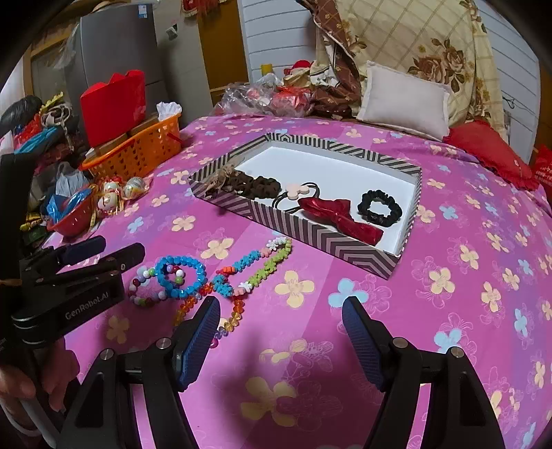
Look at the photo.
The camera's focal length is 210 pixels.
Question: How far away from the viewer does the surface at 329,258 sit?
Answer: 22.5 cm

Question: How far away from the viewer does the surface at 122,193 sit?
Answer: 36.0 cm

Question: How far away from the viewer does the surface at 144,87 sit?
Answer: 38.1 cm

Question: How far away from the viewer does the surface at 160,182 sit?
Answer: 40.5 cm

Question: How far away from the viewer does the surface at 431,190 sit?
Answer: 30.2 cm

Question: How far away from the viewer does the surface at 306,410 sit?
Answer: 12.5 cm

